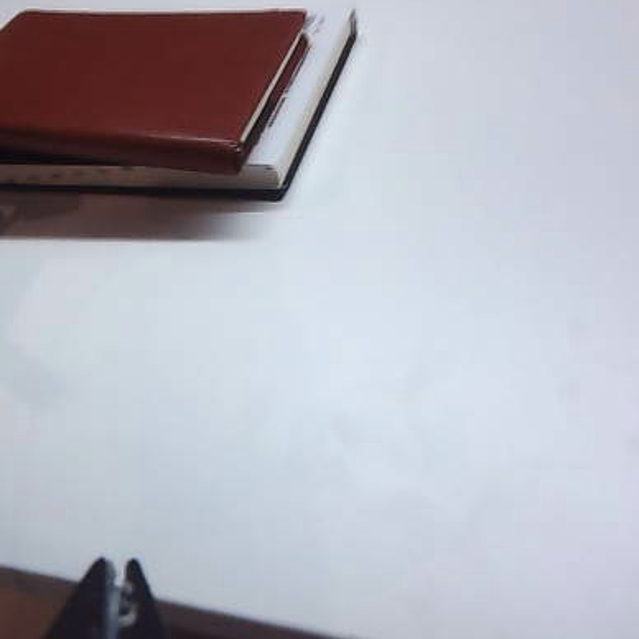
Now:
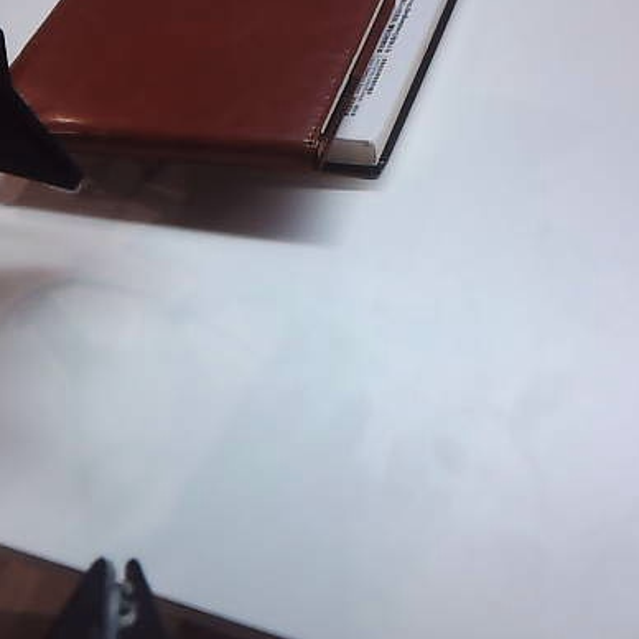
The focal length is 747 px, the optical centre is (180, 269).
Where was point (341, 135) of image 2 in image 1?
[253, 157]
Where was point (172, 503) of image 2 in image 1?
[87, 485]
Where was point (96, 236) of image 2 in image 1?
[26, 262]
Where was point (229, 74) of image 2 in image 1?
[147, 112]
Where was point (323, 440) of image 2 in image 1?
[227, 420]
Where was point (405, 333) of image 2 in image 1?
[302, 324]
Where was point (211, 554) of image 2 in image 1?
[122, 526]
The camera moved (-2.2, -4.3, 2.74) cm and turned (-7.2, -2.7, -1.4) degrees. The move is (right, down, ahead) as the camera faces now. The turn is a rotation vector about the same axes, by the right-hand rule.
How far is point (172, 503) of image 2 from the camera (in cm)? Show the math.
In image 1: (87, 485)
Lens distortion: small
With the camera's turn undone = (87, 485) rotated by (7.2, 2.7, 1.4) degrees = (121, 384)
Shift in y = 384 - 503 = -119 px
Pixels from centre = 384 - 269 = 115 px
Depth = (focal length * move down - pixels from centre * move ahead) / shift = (747 * (-4.3) - 115 * 2.74) / (-119) = (-3212.1 - 315.1) / (-119) = -3527.2 / (-119) = 29.6 cm
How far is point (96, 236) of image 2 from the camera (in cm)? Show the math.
In image 1: (26, 262)
Lens distortion: small
With the camera's turn undone = (26, 262) rotated by (7.2, 2.7, 1.4) degrees = (63, 165)
Shift in y = 165 - 236 = -71 px
Pixels from centre = 165 - 269 = -104 px
Depth = (focal length * move down - pixels from centre * move ahead) / shift = (747 * (-4.3) - (-104) * 2.74) / (-71) = (-3212.1 - (-284.96)) / (-71) = -2927.14 / (-71) = 41.2 cm
